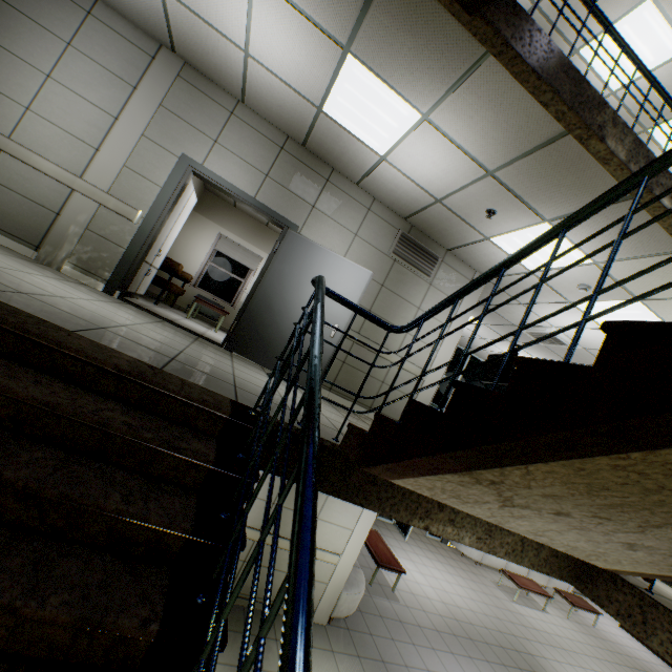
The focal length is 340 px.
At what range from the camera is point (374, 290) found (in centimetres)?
570

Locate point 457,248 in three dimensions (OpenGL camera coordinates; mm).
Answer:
(2112, 1527, -5852)

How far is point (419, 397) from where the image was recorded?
6070mm

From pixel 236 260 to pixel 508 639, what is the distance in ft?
39.4

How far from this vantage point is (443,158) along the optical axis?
157 inches

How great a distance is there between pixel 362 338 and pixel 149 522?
454 centimetres

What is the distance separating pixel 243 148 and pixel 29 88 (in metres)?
2.54

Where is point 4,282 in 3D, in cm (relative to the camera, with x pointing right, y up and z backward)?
(-220, 35, -223)

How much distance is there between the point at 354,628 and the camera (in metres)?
6.02

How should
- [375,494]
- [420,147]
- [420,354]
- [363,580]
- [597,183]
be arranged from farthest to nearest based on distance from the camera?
[363,580]
[420,354]
[420,147]
[597,183]
[375,494]

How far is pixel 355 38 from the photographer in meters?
3.13

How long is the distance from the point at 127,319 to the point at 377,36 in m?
3.48

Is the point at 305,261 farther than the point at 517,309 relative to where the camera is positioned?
No

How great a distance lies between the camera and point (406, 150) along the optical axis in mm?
4180

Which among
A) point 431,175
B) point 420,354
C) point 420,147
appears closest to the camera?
point 420,147

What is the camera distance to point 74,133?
14.0ft

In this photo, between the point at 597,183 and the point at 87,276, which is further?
the point at 87,276

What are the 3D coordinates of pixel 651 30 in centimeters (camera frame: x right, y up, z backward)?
(450, 435, -480)

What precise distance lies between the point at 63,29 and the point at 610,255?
20.9 ft

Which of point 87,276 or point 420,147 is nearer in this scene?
point 420,147

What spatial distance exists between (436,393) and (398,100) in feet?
33.6

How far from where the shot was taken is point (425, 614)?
24.7ft

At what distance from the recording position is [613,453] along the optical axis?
116cm
